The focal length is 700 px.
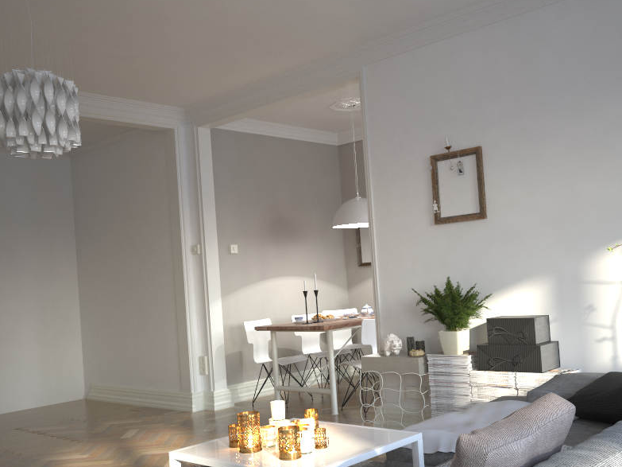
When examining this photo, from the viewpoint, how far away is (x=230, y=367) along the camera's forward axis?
6.82 metres

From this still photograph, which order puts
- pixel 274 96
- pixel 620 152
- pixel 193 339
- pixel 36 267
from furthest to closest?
1. pixel 36 267
2. pixel 193 339
3. pixel 274 96
4. pixel 620 152

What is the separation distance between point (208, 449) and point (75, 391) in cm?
559

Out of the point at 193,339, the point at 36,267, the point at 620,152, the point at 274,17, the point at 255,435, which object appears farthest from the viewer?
the point at 36,267

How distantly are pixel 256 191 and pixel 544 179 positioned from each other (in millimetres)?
3633

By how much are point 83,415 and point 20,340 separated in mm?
1263

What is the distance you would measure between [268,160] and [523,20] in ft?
11.8

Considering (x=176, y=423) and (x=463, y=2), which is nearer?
(x=463, y=2)

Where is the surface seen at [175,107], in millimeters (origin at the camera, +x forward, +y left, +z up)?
(6542, 1234, 1140)

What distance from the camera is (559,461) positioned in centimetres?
135

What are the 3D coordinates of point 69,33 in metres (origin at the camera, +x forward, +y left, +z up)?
(4.59, 1.52, 1.26)

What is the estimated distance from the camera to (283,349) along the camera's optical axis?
24.1ft

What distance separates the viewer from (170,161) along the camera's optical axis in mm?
6680

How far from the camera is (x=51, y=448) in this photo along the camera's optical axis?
5.33 m

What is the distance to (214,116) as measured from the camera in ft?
21.1

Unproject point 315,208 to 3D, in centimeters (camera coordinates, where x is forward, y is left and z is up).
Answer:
(789, -6, 27)

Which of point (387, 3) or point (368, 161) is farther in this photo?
point (368, 161)

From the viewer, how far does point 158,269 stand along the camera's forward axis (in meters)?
6.84

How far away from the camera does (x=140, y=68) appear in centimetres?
537

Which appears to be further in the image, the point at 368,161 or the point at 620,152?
the point at 368,161

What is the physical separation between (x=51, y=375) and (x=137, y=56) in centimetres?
402

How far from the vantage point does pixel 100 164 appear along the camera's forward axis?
7.56 m

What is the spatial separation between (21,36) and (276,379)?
134 inches
